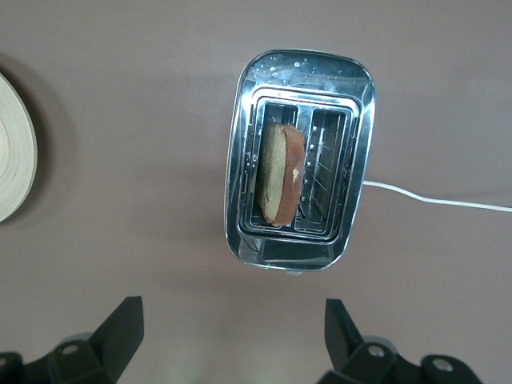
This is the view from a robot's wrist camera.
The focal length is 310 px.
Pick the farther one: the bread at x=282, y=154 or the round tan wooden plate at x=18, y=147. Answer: The farther one is the round tan wooden plate.
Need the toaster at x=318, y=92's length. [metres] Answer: I'd put the toaster at x=318, y=92 at 0.25 metres.
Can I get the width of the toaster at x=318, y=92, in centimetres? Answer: Close to 15 centimetres.
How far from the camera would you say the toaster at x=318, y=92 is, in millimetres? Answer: I'd estimate 324 millimetres.
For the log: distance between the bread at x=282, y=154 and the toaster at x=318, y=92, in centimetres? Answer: I'd say 8 centimetres.
